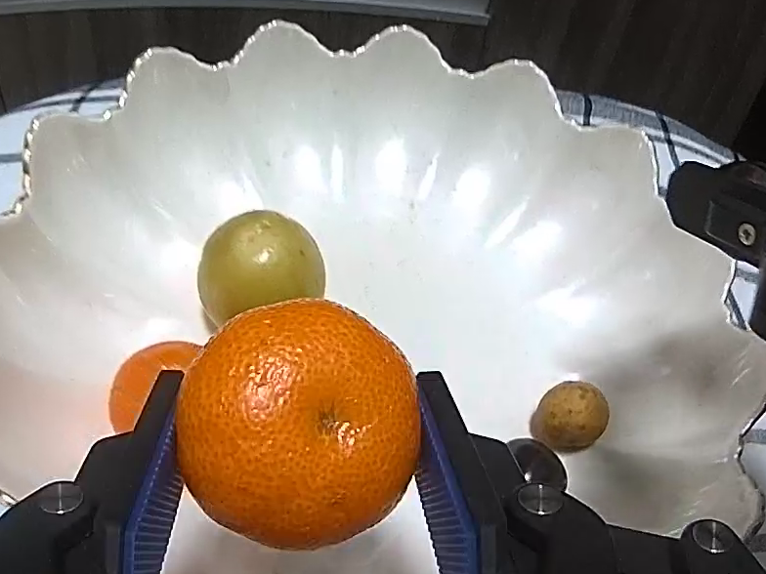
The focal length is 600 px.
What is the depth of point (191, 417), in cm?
9.4
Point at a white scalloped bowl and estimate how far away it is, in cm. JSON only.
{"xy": [509, 241], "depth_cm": 26.9}
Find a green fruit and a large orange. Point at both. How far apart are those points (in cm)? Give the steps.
Green fruit: at (259, 259), depth ≈ 20.4 cm
Large orange: at (297, 413), depth ≈ 9.0 cm
Gap across the image ≈ 2.3 cm
Depth gap = 20.4 − 9.0 = 11.4 cm
Distance = √(gap across the image² + depth gap²) = √(2.3² + 11.4²) = 11.6 cm
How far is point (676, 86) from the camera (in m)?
0.660
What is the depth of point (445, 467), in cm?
8.2
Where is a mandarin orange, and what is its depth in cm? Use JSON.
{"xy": [135, 378], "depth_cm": 17.7}
